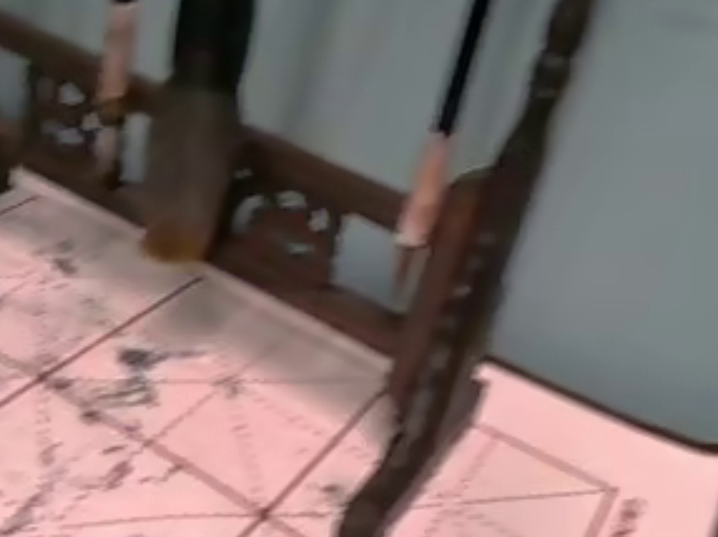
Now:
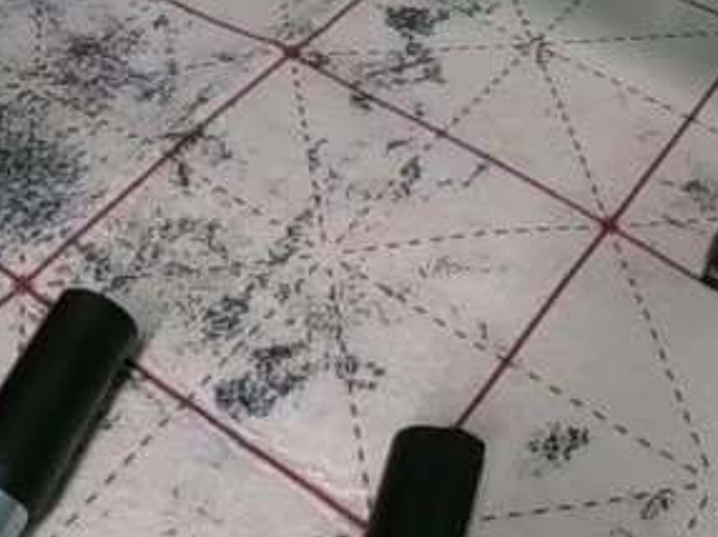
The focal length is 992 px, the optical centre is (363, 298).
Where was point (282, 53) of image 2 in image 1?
[34, 377]
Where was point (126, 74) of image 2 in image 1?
out of view
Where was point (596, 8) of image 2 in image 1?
[277, 358]
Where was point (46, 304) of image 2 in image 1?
out of view
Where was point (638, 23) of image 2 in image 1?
[307, 370]
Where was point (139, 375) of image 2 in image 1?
out of view
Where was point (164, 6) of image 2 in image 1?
out of view
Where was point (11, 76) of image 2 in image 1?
out of view
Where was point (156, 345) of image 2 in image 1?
out of view
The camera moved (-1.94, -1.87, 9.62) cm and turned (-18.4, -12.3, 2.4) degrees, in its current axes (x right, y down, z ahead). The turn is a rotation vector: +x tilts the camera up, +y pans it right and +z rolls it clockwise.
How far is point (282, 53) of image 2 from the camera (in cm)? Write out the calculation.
Same point in image 1: (34, 377)
Lens distortion: small
Without the rotation = (34, 377) rotated by (18.4, 12.3, -2.4) degrees = (251, 65)
Disparity in x = 251 - 282 = -31 px
Pixels from centre = 251 - 363 = -112 px
Depth = (focal length × move right - pixels from centre × move ahead) / disparity = (992 × (-1.94) - (-112) × 9.62) / (-31) = (-1924.48 - (-1077.44)) / (-31) = -847.04 / (-31) = 27.3 cm
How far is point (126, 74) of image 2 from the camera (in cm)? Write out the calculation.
Same point in image 1: out of view, so can't triangulate
Depth ≈ 26.9 cm
